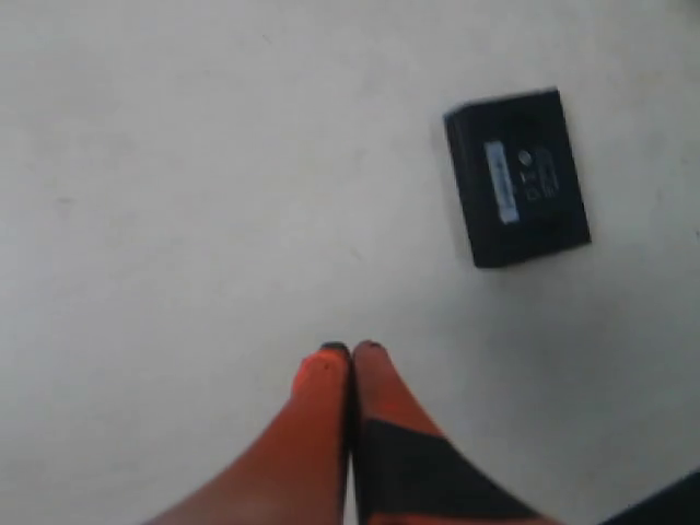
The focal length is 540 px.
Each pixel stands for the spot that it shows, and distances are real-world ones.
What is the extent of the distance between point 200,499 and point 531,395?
0.25 metres

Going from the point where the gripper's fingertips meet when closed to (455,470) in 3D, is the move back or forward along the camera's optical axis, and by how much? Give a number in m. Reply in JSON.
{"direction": "back", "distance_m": 0.048}

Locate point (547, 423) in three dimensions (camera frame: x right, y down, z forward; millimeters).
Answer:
(104, 97, 283)

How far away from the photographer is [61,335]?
0.22 meters

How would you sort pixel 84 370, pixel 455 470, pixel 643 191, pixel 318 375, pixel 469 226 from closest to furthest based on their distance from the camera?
pixel 455 470 < pixel 318 375 < pixel 84 370 < pixel 469 226 < pixel 643 191

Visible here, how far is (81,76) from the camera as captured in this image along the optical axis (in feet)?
0.75

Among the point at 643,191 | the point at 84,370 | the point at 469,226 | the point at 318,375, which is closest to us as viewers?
the point at 318,375

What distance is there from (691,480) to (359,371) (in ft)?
1.00

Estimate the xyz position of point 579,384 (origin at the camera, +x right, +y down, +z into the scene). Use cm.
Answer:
(12.3, 7.8, 28.9)

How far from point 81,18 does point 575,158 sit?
9.80 inches

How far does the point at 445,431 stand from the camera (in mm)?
267

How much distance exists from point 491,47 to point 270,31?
0.377ft

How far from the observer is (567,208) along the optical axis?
27.1 centimetres

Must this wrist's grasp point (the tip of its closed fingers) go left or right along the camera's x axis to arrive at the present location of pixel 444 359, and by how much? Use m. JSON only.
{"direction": "right", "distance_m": 0.046}

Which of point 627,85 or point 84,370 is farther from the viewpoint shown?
point 627,85

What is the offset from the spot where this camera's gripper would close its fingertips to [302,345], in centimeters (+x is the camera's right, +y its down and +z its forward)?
(-2.3, 1.7, 12.8)

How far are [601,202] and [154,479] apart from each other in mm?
259

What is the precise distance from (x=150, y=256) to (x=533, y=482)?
0.22 meters

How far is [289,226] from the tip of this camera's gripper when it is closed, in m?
0.14

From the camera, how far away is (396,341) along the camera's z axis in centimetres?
26.1

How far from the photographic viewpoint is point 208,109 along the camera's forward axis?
0.790 ft

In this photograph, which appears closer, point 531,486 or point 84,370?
point 84,370

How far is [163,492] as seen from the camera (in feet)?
0.75

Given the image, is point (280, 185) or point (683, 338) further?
point (683, 338)

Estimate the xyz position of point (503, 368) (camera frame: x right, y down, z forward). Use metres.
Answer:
(0.079, 0.066, 0.276)

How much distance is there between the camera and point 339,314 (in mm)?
253

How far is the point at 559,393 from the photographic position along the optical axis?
28.5 cm
